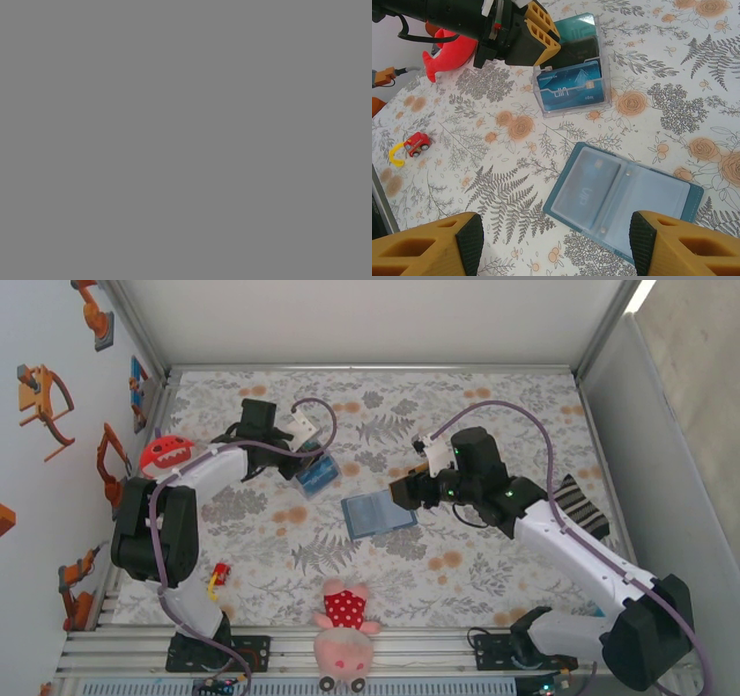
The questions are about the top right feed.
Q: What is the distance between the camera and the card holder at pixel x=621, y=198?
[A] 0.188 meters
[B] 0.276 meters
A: B
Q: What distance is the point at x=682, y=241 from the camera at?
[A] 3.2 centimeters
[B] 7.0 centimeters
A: B
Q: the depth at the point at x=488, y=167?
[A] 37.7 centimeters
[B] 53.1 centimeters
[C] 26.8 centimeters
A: A
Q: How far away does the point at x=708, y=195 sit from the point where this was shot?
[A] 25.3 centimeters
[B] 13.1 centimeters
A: A
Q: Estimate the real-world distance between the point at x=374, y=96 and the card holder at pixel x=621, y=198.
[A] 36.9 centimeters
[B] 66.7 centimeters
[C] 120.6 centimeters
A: B
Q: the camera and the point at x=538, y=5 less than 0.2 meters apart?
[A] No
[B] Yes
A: A
